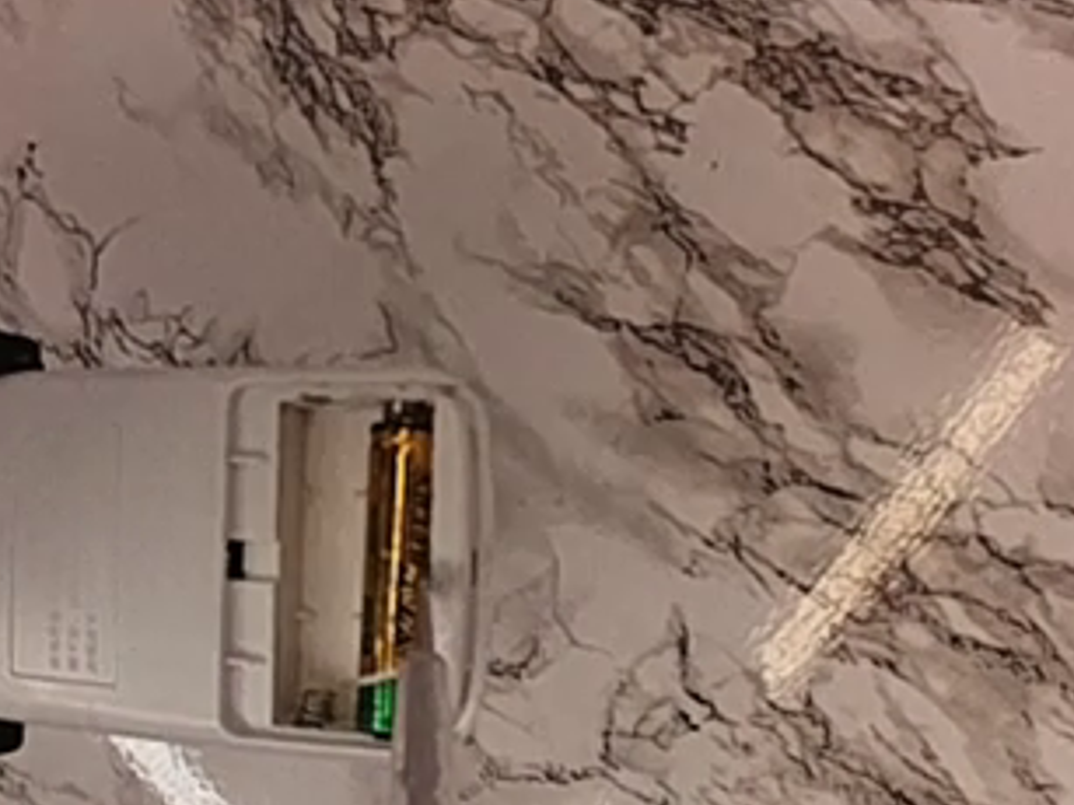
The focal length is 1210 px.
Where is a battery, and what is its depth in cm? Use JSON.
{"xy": [400, 463], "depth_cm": 16.2}
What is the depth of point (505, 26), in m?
0.370
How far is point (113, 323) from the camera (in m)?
0.386
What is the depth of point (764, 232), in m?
0.335
